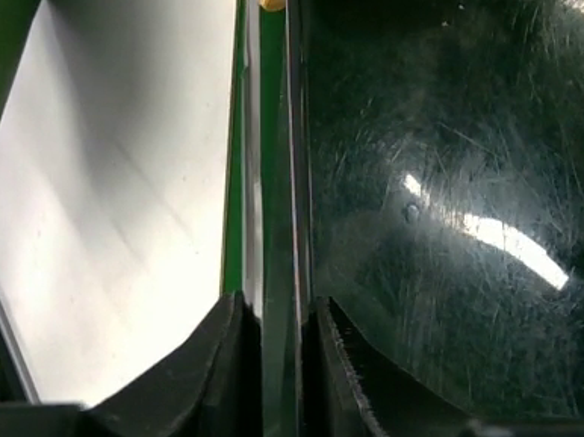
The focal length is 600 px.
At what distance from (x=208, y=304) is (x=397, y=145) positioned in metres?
0.158

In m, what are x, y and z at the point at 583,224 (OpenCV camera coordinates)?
(0.082, 0.002, 0.168)

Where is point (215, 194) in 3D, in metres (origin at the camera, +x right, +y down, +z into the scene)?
(-0.041, -0.013, 0.316)

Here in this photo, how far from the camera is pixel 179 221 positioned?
1.138ft

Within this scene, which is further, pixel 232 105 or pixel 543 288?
pixel 232 105

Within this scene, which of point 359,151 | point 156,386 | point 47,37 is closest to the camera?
point 156,386

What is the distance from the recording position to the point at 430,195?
207mm

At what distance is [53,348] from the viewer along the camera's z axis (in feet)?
1.758

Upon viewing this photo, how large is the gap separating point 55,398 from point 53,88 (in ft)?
0.911

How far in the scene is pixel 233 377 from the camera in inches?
4.15

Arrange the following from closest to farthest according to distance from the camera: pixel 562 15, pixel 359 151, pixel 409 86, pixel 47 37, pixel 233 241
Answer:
pixel 562 15, pixel 409 86, pixel 359 151, pixel 233 241, pixel 47 37

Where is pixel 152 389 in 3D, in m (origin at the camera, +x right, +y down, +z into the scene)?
(-0.020, 0.025, 0.087)

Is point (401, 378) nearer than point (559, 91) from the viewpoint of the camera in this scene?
Yes

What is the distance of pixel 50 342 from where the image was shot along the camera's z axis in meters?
0.539

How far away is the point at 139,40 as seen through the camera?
14.54 inches

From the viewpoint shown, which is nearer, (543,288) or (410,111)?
(543,288)

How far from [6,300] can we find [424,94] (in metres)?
0.586

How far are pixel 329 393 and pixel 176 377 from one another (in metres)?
0.027

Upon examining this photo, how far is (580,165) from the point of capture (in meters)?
0.167

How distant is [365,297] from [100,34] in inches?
11.45

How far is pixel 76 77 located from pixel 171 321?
215mm

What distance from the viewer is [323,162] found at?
0.247 m

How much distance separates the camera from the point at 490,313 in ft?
0.632
